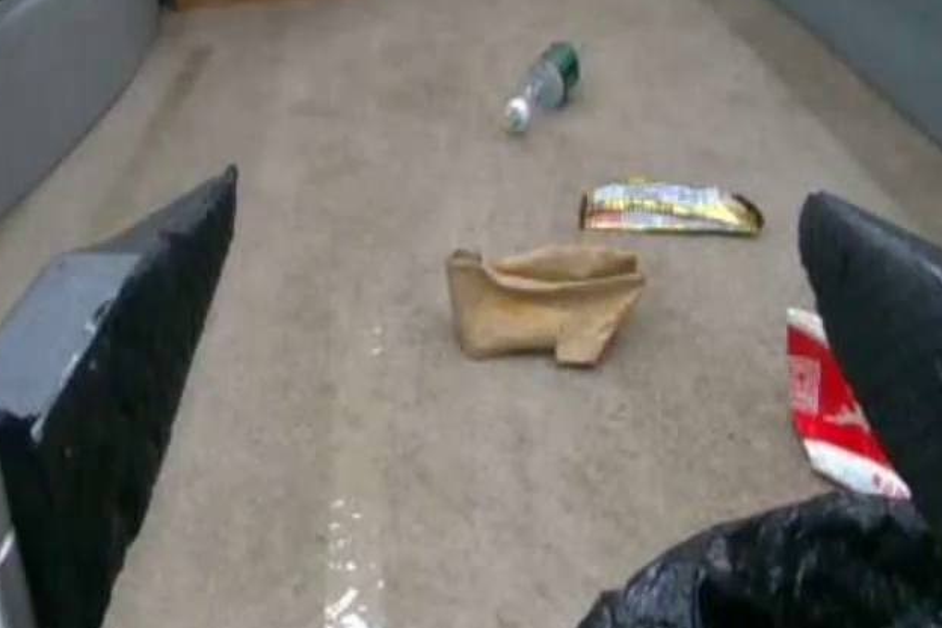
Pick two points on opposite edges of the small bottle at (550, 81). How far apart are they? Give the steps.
Actual size ≈ 14.8 cm
Edge pixels: (517, 133), (573, 46)
Size in the image = √((573 - 517)² + (133 - 46)²) = 103 px
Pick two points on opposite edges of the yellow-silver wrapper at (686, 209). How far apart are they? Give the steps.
Actual size ≈ 20.7 cm
Edge pixels: (582, 203), (761, 214)
Size in the image = √((761 - 582)² + (214 - 203)²) = 179 px
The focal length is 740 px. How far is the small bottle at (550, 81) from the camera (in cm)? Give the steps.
Depth = focal length × actual size / size in the image = 740 × 14.8 / 103 = 106.3 cm
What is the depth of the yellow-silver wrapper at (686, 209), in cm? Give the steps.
Depth = focal length × actual size / size in the image = 740 × 20.7 / 179 = 85.6 cm
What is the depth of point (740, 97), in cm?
111.3
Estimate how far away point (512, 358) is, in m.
0.725
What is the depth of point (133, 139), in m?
1.124
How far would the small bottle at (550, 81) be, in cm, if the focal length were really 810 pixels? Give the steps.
Depth = focal length × actual size / size in the image = 810 × 14.8 / 103 = 116.4 cm
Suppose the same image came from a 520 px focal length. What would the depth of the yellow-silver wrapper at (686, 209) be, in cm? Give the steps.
Depth = focal length × actual size / size in the image = 520 × 20.7 / 179 = 60.1 cm
